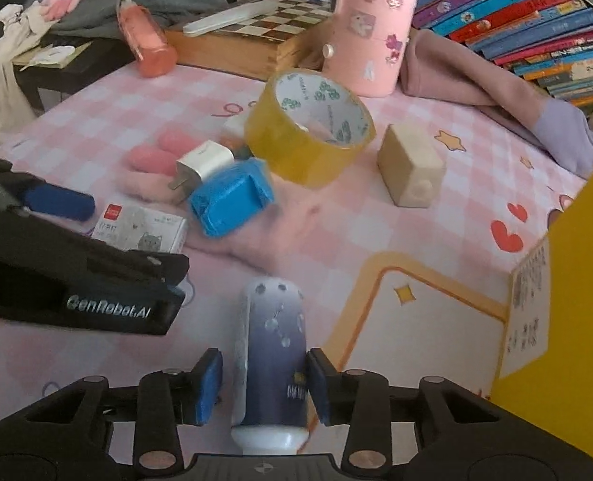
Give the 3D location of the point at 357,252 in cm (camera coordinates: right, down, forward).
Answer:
(3.9, 0.7, 22.6)

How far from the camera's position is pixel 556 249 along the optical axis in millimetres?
176

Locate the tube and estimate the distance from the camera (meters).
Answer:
(270, 335), 0.126 meters

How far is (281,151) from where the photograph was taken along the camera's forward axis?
0.226 meters

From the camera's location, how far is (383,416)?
0.070 metres

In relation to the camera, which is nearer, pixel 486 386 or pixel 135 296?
pixel 135 296

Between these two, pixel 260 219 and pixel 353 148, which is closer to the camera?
pixel 260 219

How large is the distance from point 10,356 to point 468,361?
0.882 feet

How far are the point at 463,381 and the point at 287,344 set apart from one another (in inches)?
4.72

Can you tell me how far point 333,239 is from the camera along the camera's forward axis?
0.230 m

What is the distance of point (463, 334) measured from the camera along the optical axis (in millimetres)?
197

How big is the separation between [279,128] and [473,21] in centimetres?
46.0

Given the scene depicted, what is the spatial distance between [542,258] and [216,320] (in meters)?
0.204

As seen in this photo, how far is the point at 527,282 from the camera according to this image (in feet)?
0.653

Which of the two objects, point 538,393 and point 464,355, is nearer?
point 538,393

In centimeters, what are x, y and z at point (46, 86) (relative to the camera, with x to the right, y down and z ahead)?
(-34.7, -23.3, 38.4)

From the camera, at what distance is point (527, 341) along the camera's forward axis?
16.4 centimetres

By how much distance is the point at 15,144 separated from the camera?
0.867 ft
